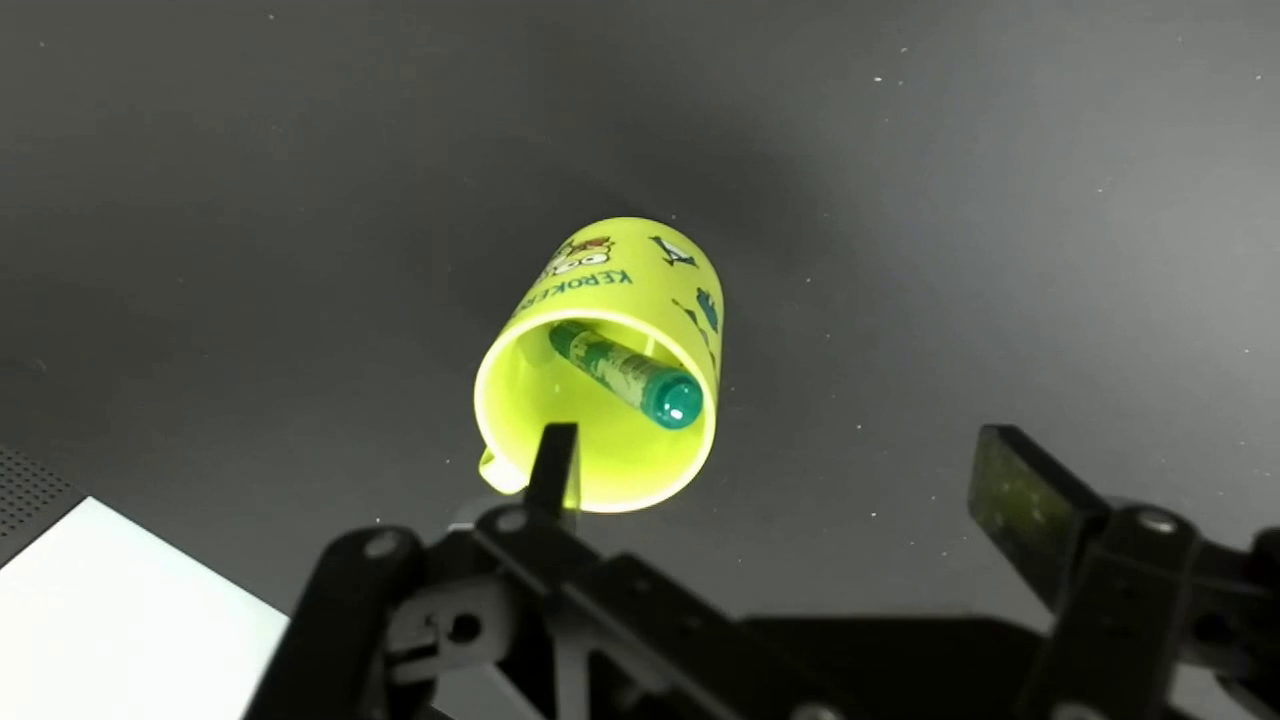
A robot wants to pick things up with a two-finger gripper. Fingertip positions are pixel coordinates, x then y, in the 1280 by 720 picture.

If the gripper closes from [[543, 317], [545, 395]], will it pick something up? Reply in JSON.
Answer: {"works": false, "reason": "too_narrow"}

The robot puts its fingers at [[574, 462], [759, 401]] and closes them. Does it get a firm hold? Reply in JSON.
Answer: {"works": true}

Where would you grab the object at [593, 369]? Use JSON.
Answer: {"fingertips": [[540, 258], [547, 442]]}

